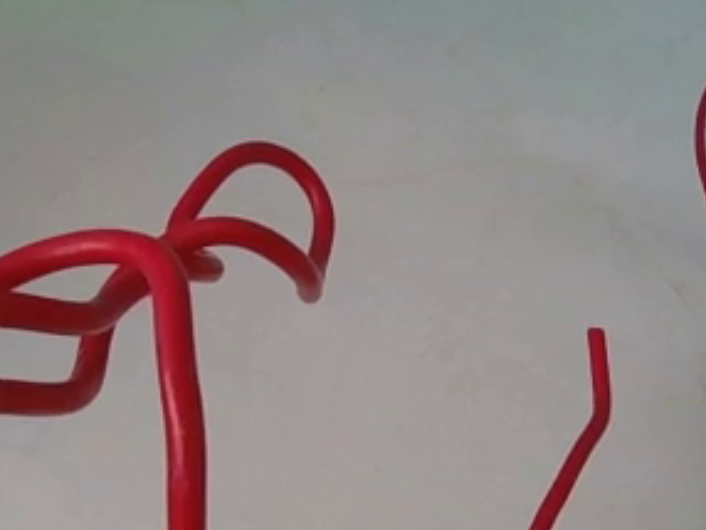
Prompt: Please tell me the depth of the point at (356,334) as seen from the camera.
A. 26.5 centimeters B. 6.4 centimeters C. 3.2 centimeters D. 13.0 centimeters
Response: A

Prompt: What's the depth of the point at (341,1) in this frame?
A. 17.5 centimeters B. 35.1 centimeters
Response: B

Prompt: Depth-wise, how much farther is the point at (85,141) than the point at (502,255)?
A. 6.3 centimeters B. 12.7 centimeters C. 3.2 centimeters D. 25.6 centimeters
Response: B

